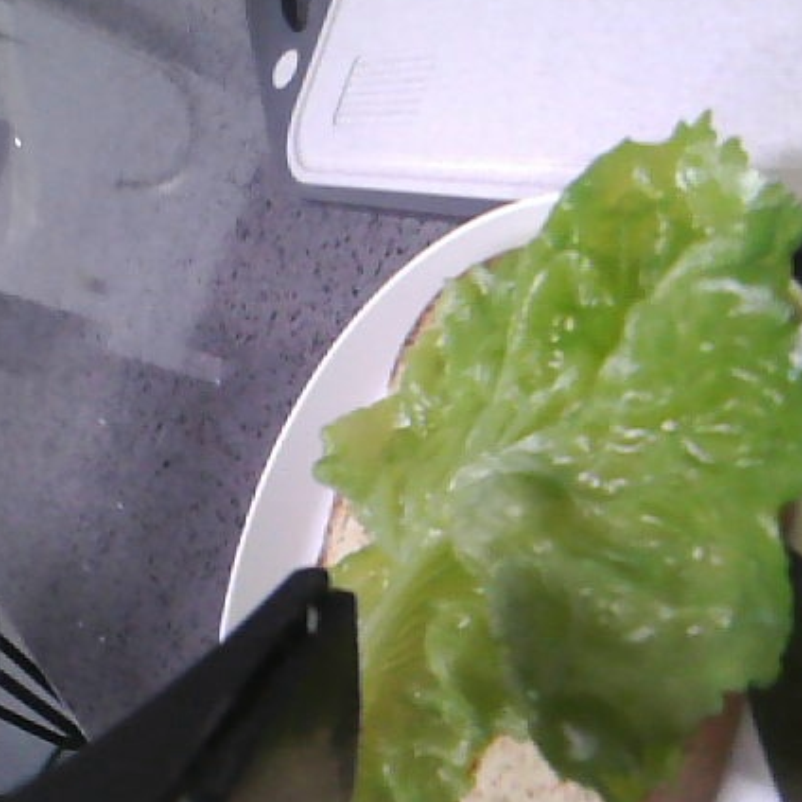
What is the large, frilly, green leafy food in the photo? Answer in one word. Lettuce
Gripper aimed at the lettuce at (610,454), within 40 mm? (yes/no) Yes.
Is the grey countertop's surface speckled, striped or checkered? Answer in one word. Speckled
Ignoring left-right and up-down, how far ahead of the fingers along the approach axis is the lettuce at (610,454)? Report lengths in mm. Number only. 14
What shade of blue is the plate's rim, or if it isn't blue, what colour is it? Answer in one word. White
